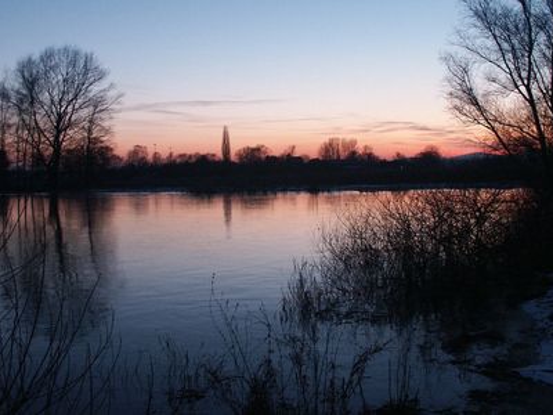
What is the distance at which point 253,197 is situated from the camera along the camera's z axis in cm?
5461

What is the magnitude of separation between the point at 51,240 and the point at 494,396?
18986 mm

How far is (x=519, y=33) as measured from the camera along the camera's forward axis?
21.7 metres

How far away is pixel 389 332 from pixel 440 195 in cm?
641

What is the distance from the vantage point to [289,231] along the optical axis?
2524cm

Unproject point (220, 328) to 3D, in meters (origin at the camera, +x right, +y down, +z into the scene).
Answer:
(-0.92, 1.99, 10.37)

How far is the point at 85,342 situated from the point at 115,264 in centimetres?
784

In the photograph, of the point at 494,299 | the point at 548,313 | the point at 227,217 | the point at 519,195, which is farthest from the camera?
the point at 227,217

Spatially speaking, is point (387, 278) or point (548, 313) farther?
point (387, 278)

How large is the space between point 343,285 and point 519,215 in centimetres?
633

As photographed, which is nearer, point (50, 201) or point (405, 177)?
point (50, 201)

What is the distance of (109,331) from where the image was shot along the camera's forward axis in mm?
9977

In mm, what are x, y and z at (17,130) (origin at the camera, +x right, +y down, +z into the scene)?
(-2368, -701, 5737)

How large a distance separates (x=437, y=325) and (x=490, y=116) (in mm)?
13526

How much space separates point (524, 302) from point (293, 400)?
610 cm

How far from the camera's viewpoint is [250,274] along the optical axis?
50.7ft

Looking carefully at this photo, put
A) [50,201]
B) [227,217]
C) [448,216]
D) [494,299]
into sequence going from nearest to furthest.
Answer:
1. [494,299]
2. [448,216]
3. [227,217]
4. [50,201]

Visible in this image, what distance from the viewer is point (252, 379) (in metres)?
6.96

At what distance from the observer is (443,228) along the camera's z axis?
48.0 feet

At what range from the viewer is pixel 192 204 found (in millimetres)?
46011

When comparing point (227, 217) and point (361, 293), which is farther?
point (227, 217)

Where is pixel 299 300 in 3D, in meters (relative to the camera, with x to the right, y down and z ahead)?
(0.42, 1.72, 11.64)
